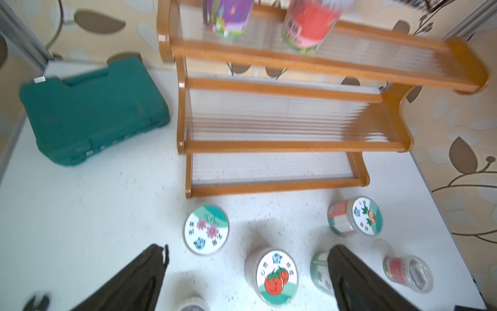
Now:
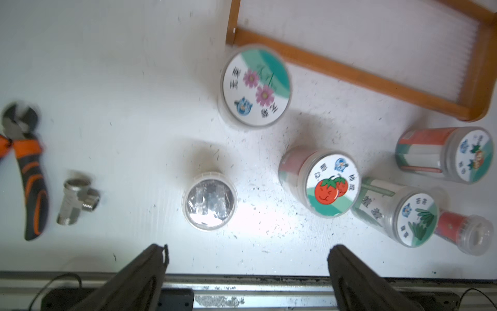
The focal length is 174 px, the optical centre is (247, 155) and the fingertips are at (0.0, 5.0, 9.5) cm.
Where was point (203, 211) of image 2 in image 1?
out of view
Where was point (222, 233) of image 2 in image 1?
out of view
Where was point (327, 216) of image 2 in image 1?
[280, 304]
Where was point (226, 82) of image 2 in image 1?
[186, 232]
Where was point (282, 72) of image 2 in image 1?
[220, 212]
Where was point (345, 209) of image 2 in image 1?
[293, 293]
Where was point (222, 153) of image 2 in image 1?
[196, 276]
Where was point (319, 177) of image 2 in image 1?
[265, 273]
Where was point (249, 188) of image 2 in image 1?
[225, 301]
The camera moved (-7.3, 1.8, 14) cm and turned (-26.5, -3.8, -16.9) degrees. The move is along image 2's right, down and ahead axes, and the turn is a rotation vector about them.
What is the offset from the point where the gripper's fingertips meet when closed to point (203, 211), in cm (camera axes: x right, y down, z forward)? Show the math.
Same point in image 1: out of view, so can't triangulate
Depth by eye: about 22.0 cm
Right of the camera: about -5.6 cm
Down from the camera: about 6.7 cm
Offset = (right, down, depth) - fingertips = (-5.6, 6.7, 22.0) - (0.0, 5.0, 9.5) = (-5.6, 1.7, 12.5) cm
Is that point where the fingertips would close? no
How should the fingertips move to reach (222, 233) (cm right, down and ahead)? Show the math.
Same point in image 1: out of view, so can't triangulate
Depth by eye: about 28.7 cm
Right of the camera: about -4.3 cm
Down from the camera: about 12.1 cm
Offset = (right, down, depth) - fingertips = (-4.3, 12.1, 28.7) - (0.0, 5.0, 9.5) = (-4.3, 7.1, 19.2) cm
Is that point where the fingertips would close? no
